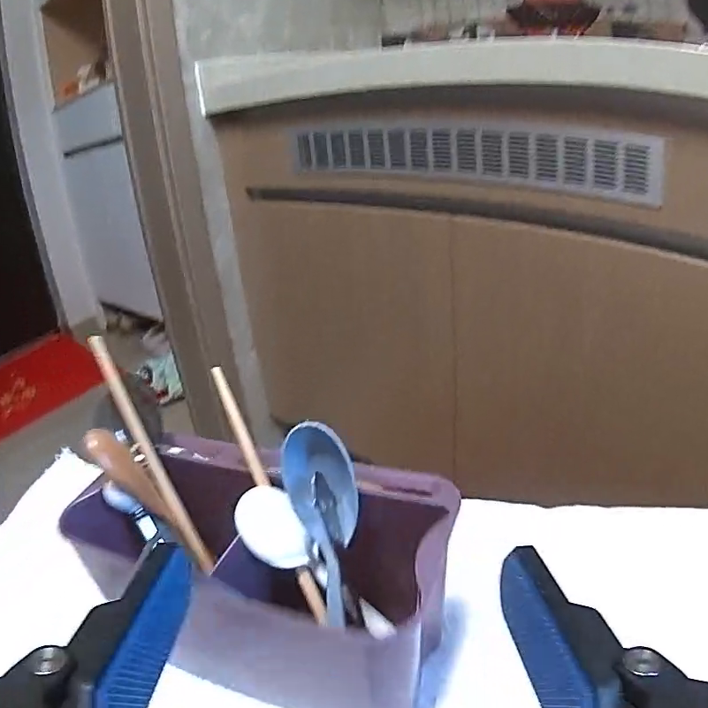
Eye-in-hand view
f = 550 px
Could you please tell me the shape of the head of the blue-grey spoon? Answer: Oval
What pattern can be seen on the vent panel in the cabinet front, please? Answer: Rows of horizontal slats
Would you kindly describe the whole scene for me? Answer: A purple holder containing spoons, wooden sticks and other utensils stands on a white surface, between the two blue-padded fingers of a gripper. Behind it are brown cabinets with a vent and a pale countertop. To the left, a doorway opens onto an area with a red mat on the floor.
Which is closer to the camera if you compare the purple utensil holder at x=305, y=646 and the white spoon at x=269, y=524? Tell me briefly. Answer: The purple utensil holder is closest.
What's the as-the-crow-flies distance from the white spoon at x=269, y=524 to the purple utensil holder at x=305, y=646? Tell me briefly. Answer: Around 6.5 cm, point to point.
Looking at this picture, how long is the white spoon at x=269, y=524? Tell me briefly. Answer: About 4.3 cm.
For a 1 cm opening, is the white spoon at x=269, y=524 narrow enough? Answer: no
